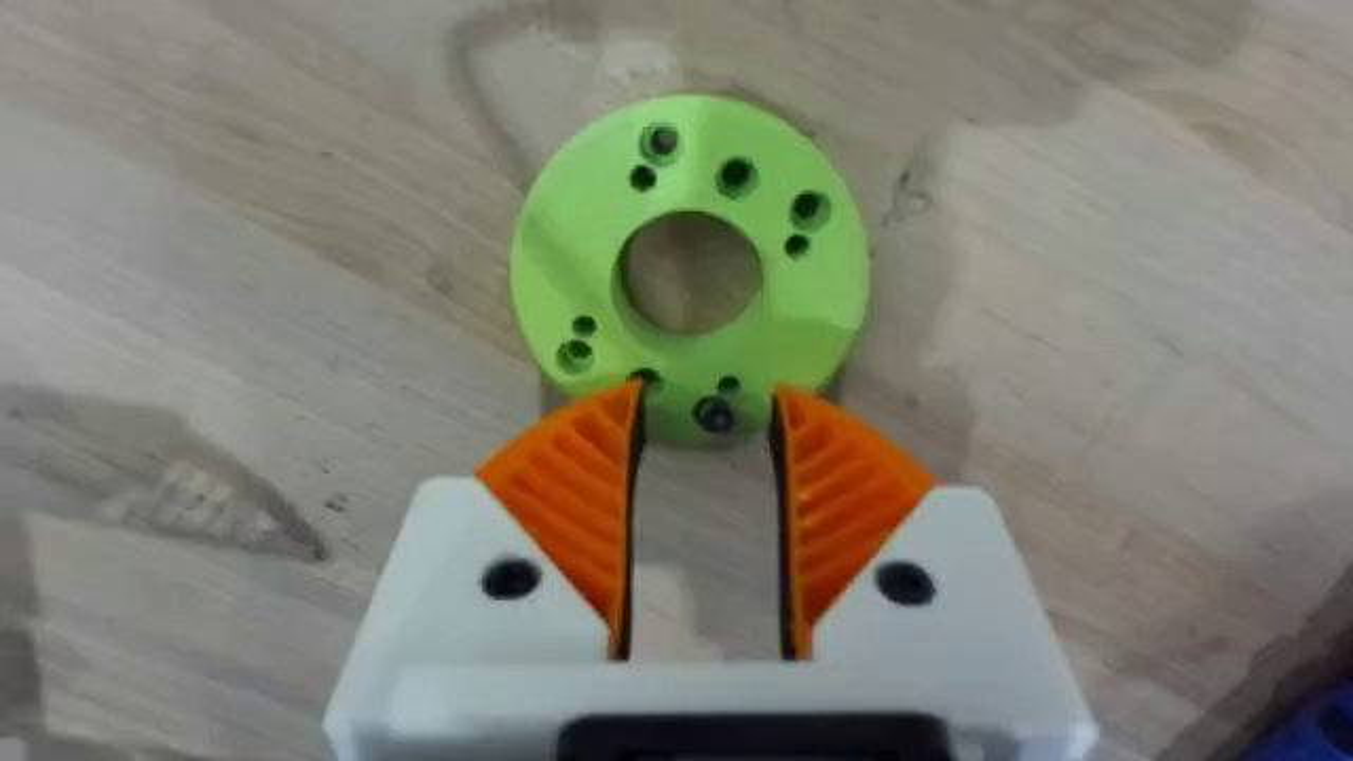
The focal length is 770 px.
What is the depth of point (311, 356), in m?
0.219
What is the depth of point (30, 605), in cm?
25.8
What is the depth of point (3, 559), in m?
0.251
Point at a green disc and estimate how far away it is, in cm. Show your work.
Position in the image: (688, 151)
Endpoints: (533, 184), (848, 345)
Apparent size = √((848 − 533)² + (345 − 184)²) = 354 px
Real size ≈ 8.5 cm
Depth = focal length × real size / apparent size = 770 × 8.5 / 354 = 18.5 cm
